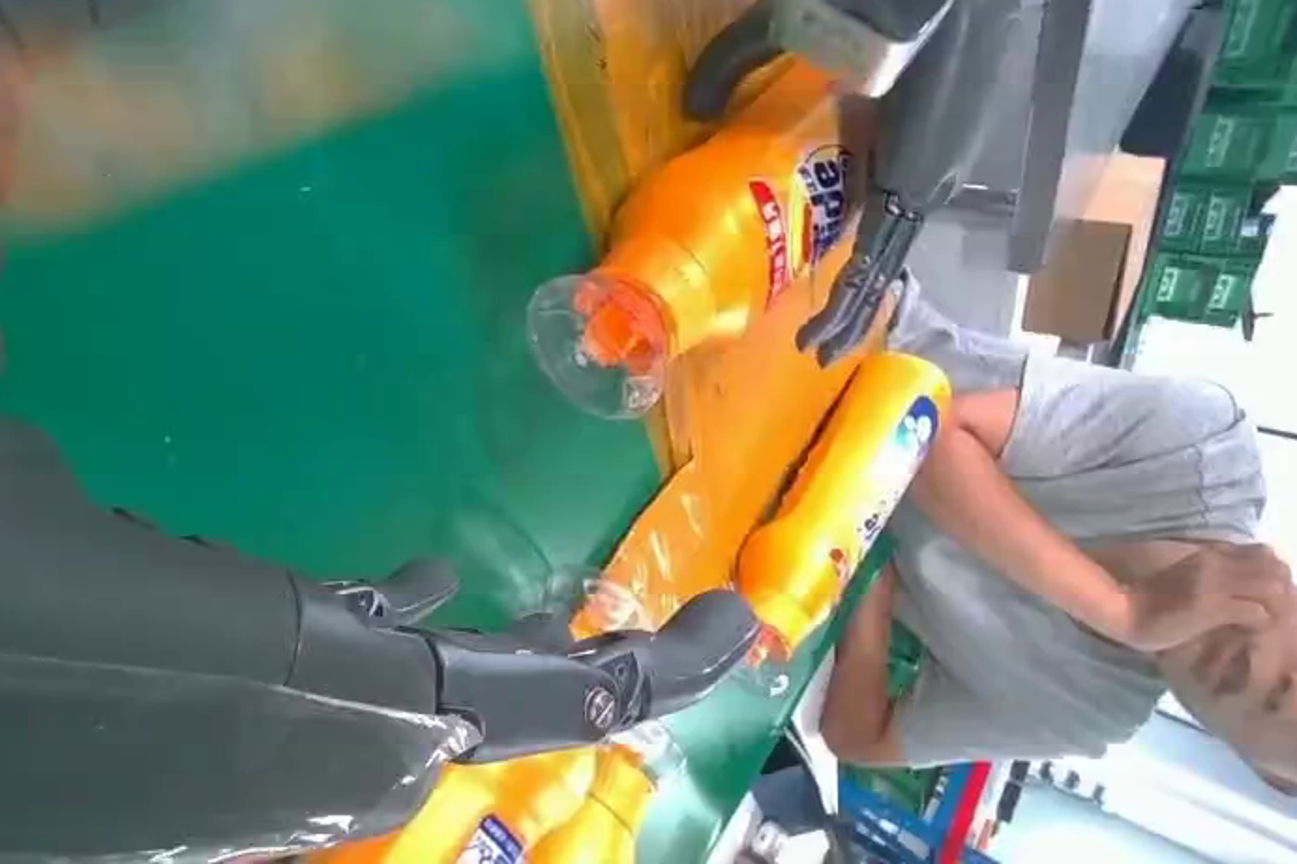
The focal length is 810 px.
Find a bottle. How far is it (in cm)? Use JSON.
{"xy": [731, 218], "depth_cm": 32.9}
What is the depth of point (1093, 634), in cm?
75.0
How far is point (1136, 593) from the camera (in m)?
0.69
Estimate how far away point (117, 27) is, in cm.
19.8
